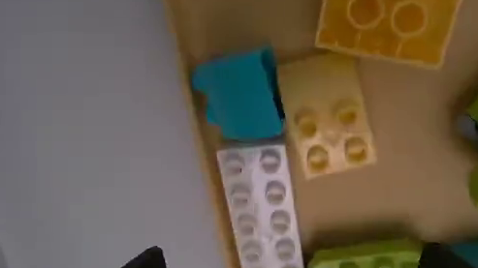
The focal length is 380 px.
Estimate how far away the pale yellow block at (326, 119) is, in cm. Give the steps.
Physical span: about 5.0 cm
Opposite edges: (312, 57), (339, 172)
Span in the image = sqrt((339 - 312)^2 + (172 - 57)^2) = 118 px
Depth = focal length * physical span / span in the image = 380 * 5.0 / 118 = 16.1 cm
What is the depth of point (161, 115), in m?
0.179
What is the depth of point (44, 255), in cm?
20.9
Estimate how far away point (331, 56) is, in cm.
15.3
